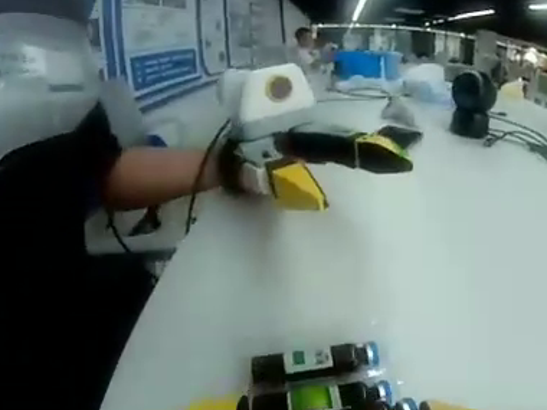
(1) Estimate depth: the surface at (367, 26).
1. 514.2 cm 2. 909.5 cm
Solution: 1
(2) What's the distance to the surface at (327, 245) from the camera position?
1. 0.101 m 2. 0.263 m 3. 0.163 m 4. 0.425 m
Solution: 2
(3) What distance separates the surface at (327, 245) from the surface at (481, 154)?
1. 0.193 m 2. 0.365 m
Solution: 2
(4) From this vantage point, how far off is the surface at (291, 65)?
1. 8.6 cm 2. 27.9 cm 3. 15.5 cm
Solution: 2
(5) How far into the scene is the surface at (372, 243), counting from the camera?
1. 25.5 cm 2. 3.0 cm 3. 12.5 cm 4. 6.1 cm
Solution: 1
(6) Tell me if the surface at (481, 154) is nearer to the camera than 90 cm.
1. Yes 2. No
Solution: 1
